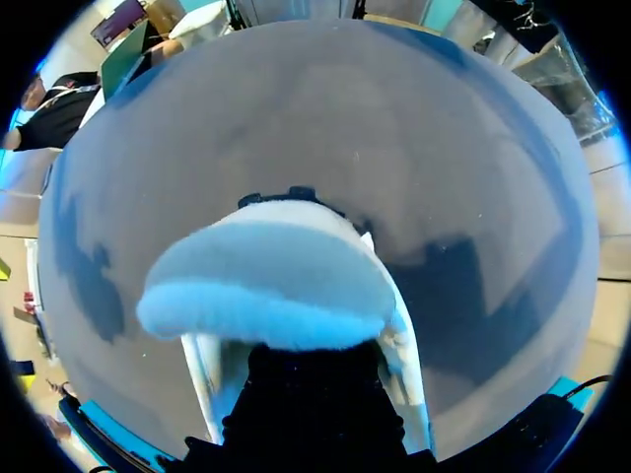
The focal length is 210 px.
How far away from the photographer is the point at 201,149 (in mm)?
147

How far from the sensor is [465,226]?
137mm

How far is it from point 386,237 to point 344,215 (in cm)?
3.4

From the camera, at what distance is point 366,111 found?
144 mm

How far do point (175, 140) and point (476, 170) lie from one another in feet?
0.926

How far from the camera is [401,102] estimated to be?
0.470 ft

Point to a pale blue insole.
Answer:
(272, 286)

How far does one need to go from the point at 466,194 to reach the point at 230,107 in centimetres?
21.9

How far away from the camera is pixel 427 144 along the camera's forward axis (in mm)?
141

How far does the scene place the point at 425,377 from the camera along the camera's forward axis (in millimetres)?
133

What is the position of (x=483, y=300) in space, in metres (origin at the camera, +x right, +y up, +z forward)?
(0.150, -0.052, 0.134)

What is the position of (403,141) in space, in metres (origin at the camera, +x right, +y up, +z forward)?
(0.072, 0.080, 0.142)

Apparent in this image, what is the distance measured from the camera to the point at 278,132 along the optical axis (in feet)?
0.476

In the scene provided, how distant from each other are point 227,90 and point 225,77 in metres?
0.024

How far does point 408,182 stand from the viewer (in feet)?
0.461
